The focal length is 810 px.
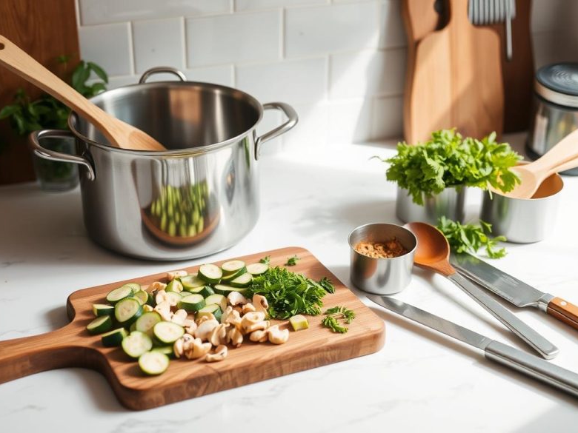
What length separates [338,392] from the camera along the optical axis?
1021 mm

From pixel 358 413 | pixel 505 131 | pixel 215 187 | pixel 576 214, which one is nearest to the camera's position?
pixel 358 413

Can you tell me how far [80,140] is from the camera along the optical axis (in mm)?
1200

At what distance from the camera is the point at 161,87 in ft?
4.51

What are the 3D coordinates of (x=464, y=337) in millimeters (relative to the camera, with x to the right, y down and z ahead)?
(236, 164, 1092)

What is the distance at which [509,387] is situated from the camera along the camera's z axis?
1.03 meters

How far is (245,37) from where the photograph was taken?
1494 mm

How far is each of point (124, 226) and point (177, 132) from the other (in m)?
0.26

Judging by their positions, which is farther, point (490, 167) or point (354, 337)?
point (490, 167)

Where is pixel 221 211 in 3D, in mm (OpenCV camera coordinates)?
(-103, -8, 1240)

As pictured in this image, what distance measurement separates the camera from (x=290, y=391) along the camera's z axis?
1022 mm

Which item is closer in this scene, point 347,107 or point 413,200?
point 413,200

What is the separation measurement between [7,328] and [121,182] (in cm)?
26

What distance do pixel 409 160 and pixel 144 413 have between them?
23.8 inches

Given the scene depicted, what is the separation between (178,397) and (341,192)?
62cm

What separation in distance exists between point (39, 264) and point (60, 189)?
0.24 metres

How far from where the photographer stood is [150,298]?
114 centimetres

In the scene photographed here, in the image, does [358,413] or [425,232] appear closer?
[358,413]

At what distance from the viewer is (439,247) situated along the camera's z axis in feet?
4.19

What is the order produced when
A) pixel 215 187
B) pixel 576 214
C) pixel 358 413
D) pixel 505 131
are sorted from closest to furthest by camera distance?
1. pixel 358 413
2. pixel 215 187
3. pixel 576 214
4. pixel 505 131

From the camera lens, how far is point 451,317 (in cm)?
117

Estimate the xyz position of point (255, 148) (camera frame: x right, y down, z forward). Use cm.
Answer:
(-5, -11, 126)

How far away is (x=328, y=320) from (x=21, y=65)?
1.90 ft
